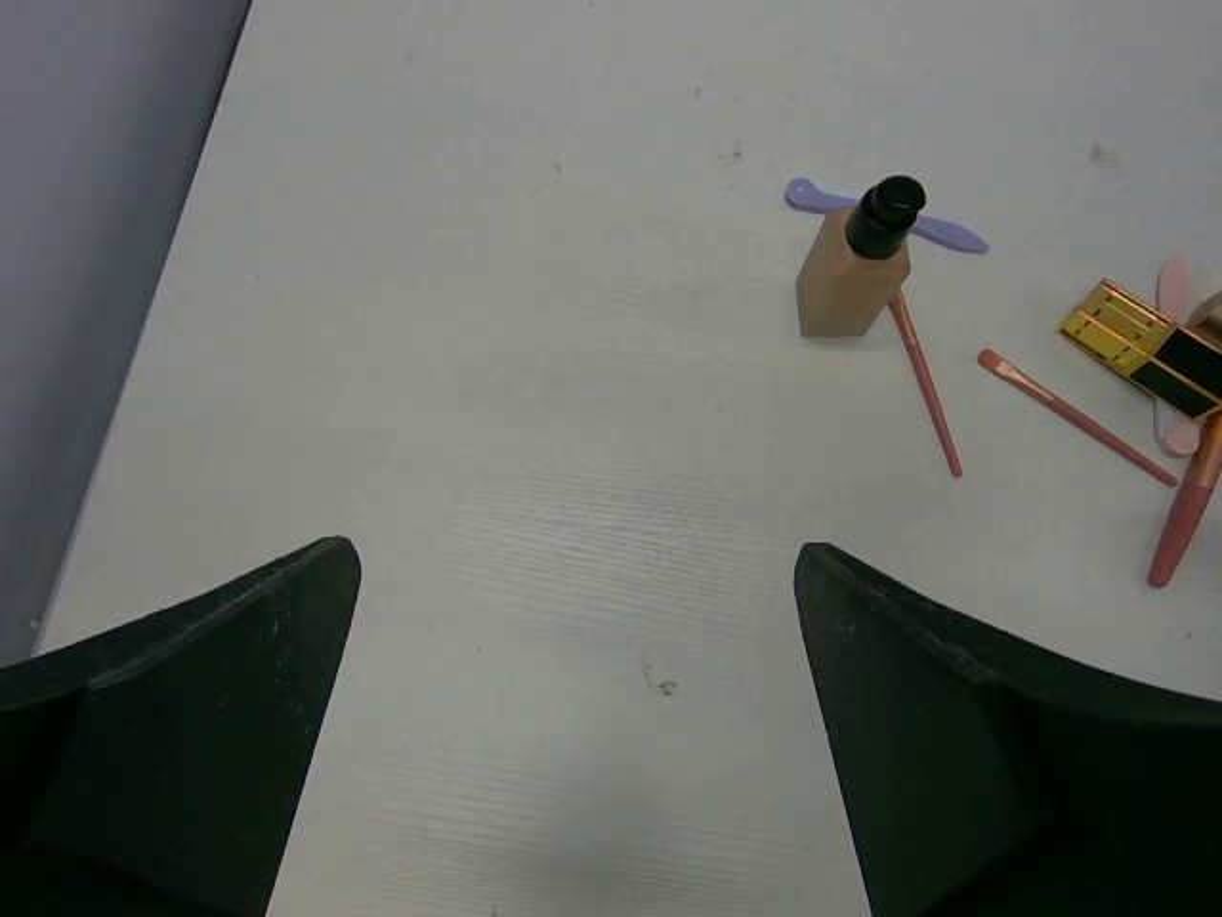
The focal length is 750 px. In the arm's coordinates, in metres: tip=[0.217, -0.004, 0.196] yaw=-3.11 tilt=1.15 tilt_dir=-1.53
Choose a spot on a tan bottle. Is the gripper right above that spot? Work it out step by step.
Tan bottle: at (854, 268)
Where the gripper would land: (597, 622)
Error right in the picture ≈ 0.104 m
Error up in the picture ≈ 0.137 m
Picture right, in the arm's axes = (cos(yaw), sin(yaw)) = (cos(-3.11), sin(-3.11)) = (-1.000, -0.032)
Picture up, in the arm's axes = (-sin(yaw), cos(yaw)) = (0.032, -1.000)
Move = error right · picture right + error up · picture up = 0.104 · (-1.000, -0.032) + 0.137 · (0.032, -1.000) = (-0.100, -0.140) m
New position = tip + move = (0.217, -0.004) + (-0.100, -0.140) = (0.117, -0.144) m
Length of the move = √((-0.100)² + (-0.140)²) = 0.172 m
Lined up (within 0.02 m)? 0.172 ≥ 0.02, so no
